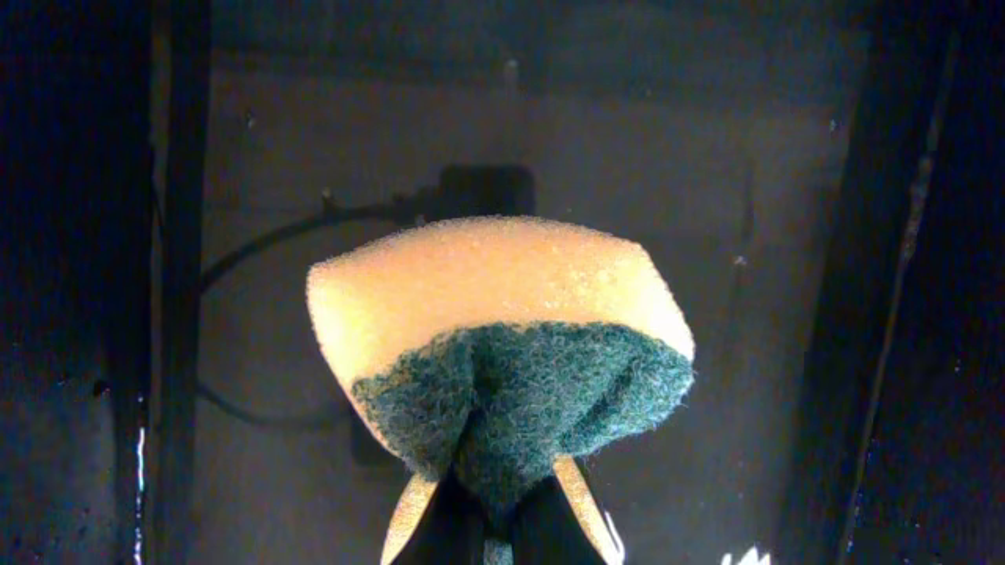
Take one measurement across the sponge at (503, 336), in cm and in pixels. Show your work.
Physical span ≈ 4.5 cm
Endpoints: (426, 227), (586, 452)
Span in the image = √((586 - 426)² + (452 - 227)²) = 276 px
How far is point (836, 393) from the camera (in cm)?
13.1
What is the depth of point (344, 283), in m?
0.076
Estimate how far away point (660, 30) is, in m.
0.117
